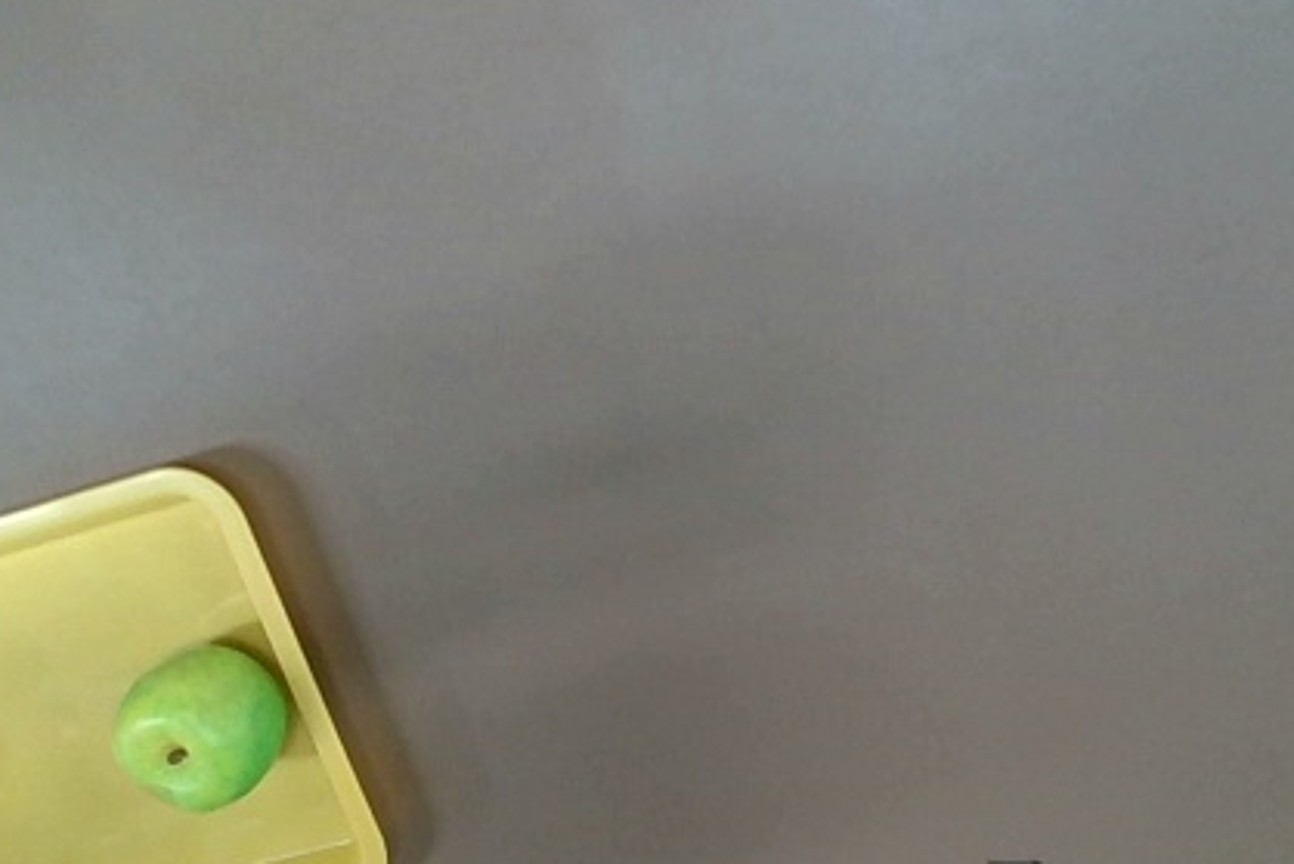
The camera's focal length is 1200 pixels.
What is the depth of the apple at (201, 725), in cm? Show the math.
Actual span ≈ 8.0 cm
Edge pixels: (155, 795), (248, 656)
Span in pixels = √((248 − 155)² + (795 − 656)²) = 167 px
Depth = focal length × actual span ÷ span in pixels = 1200 × 8.0 ÷ 167 = 57.5 cm
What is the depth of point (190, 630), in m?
0.64
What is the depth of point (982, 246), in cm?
56.1
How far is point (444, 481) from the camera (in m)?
0.61
